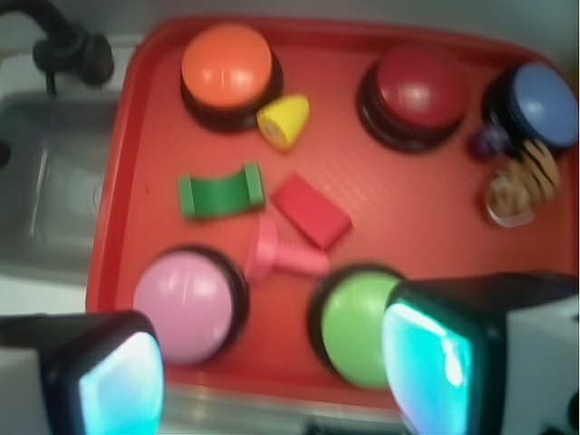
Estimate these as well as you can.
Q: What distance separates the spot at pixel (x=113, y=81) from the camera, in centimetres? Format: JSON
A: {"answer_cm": 27.0}
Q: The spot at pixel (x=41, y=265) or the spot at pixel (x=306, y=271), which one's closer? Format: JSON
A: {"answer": "spot at pixel (x=306, y=271)"}
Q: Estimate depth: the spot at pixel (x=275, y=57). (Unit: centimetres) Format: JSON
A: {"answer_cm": 23.5}
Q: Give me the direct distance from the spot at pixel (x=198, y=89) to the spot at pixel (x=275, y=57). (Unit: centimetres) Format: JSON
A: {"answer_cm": 6.7}
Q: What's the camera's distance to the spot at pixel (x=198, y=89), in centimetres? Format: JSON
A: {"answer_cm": 22.2}
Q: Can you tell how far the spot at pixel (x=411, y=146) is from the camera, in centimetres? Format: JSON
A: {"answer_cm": 23.3}
